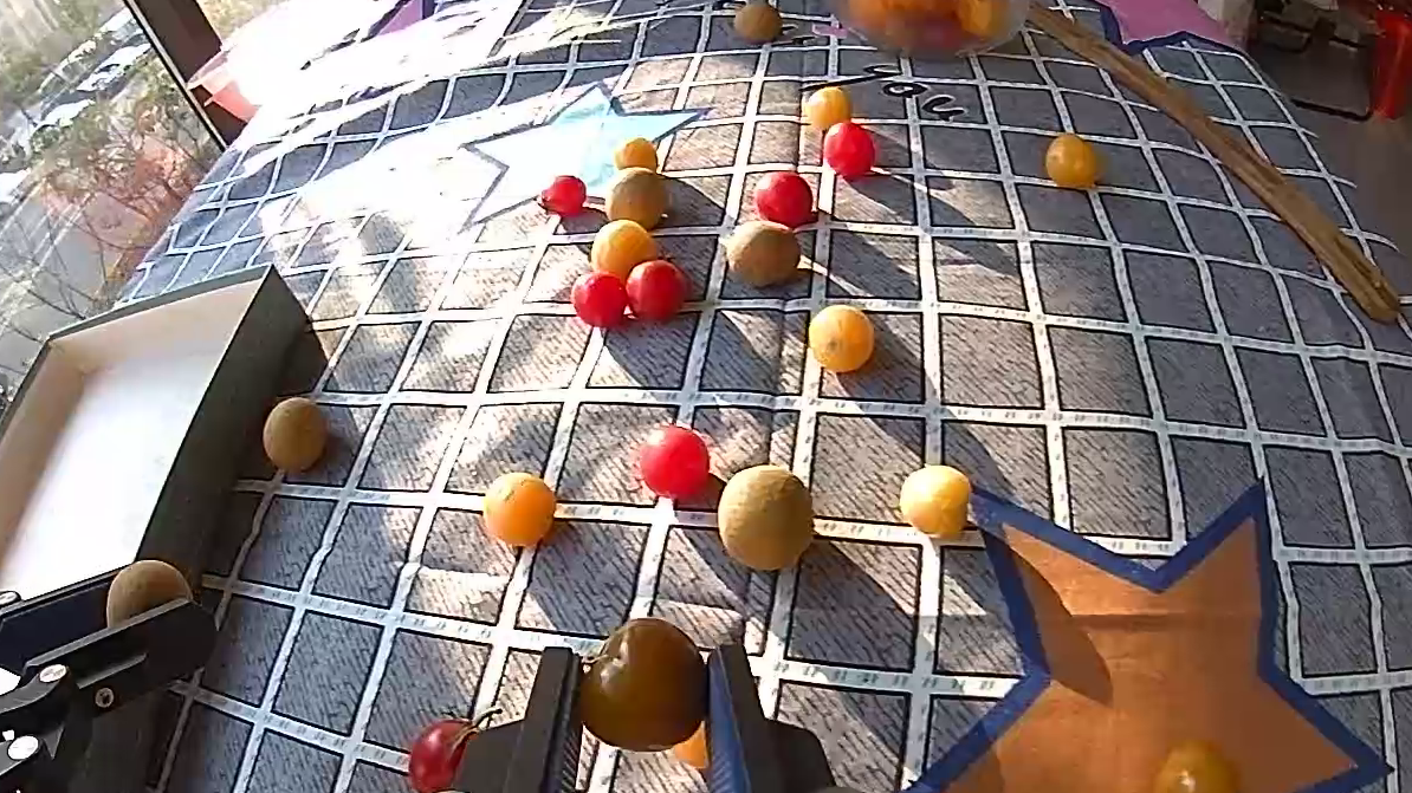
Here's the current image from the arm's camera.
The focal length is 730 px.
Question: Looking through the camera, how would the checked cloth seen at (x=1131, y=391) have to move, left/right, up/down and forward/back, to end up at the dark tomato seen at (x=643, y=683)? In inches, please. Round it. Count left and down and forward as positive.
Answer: (+6, +2, -3)

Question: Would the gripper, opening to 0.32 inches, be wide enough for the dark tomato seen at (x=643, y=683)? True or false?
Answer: False.

